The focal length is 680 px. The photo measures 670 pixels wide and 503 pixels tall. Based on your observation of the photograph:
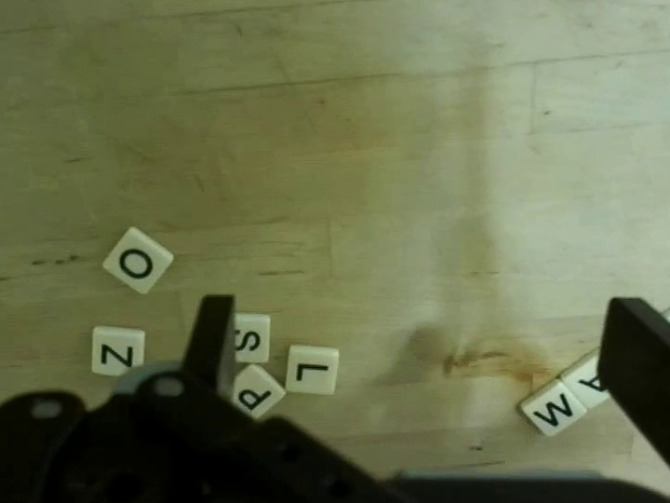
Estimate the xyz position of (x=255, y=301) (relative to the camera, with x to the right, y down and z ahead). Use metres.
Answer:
(-0.029, 0.018, 0.248)

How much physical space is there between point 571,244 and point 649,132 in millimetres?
44

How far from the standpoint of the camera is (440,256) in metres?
0.25

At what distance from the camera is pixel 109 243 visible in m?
0.24

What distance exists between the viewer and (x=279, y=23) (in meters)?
0.21

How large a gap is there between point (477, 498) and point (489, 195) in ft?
0.52

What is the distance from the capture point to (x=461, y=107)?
0.23 m

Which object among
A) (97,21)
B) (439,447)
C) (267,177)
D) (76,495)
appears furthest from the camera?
(439,447)

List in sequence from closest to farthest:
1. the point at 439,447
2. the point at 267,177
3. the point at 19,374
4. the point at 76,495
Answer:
the point at 76,495, the point at 267,177, the point at 19,374, the point at 439,447

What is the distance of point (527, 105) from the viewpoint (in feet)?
0.75

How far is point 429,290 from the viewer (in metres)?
0.25

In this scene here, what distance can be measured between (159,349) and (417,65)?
0.14 m

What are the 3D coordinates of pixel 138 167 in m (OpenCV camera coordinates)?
(-0.067, -0.028, 0.226)

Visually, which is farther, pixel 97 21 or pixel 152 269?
pixel 152 269

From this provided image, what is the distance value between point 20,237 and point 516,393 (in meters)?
0.19

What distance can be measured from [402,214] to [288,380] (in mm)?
76

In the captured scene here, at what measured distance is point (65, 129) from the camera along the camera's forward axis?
0.22m

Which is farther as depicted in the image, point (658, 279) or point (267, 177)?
point (658, 279)

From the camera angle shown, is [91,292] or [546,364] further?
[546,364]

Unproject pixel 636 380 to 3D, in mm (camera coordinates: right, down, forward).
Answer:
(63, 27, 149)

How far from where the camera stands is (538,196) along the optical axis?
9.45 inches

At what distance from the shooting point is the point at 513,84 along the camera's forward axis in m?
0.23

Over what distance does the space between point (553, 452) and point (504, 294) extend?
7.6cm
